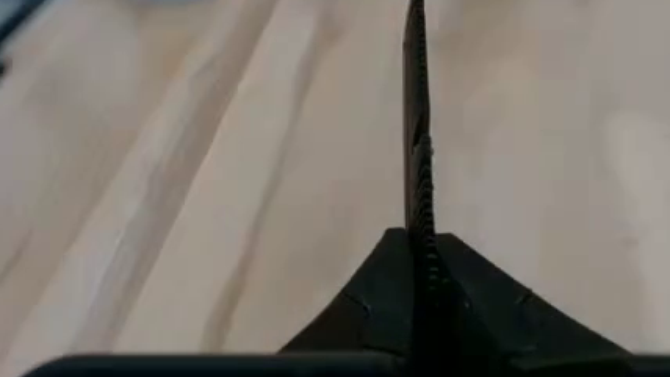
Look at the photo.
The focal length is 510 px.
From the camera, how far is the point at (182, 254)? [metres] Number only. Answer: 0.247
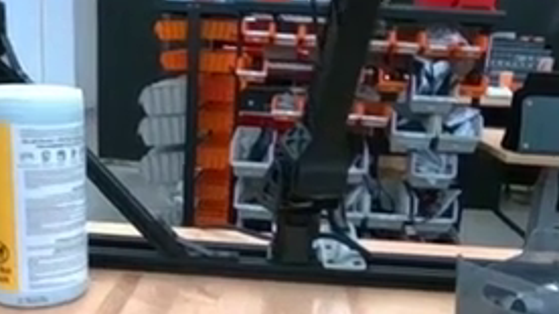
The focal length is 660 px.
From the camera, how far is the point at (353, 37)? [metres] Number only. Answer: 0.652
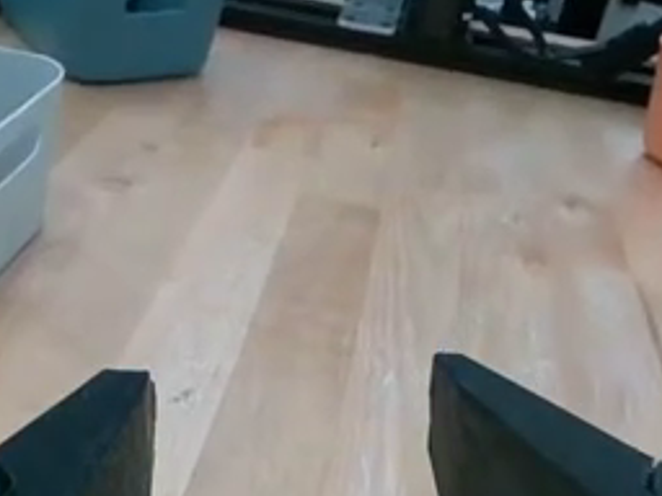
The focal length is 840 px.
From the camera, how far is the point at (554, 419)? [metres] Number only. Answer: 0.089
